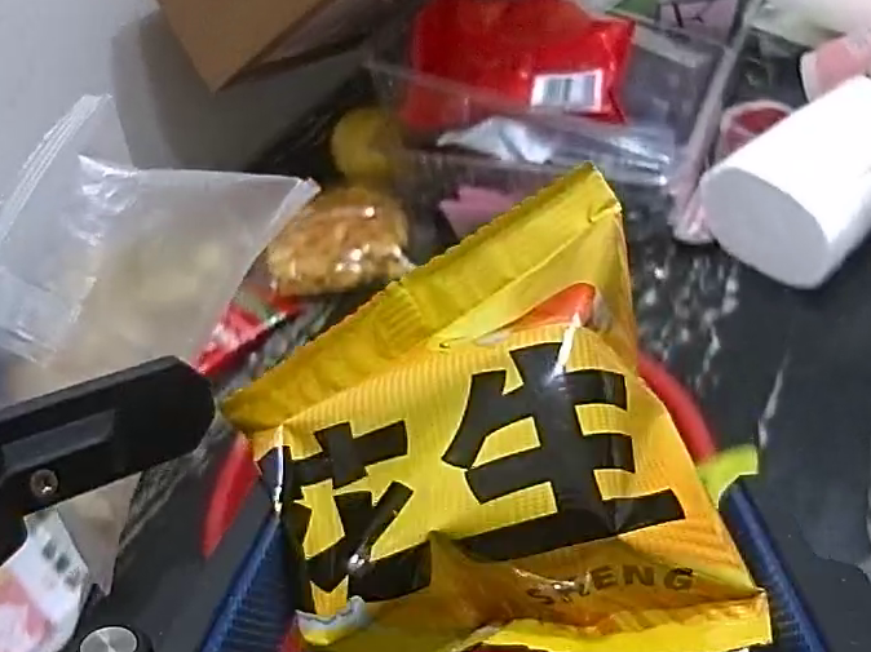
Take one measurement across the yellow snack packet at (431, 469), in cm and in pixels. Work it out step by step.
Physical size ≈ 5.6 cm
Edge pixels: (276, 511), (663, 407)
Size in pixels = √((663 − 276)² + (511 − 407)²) = 401 px
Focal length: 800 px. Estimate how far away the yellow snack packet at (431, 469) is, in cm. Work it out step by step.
Distance = focal length × physical size / size in pixels = 800 × 5.6 / 401 = 11.2 cm
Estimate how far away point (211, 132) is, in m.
0.57
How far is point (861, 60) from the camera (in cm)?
44.8
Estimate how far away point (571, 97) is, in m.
0.45
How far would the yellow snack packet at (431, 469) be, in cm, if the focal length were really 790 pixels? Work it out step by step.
Distance = focal length × physical size / size in pixels = 790 × 5.6 / 401 = 11.0 cm
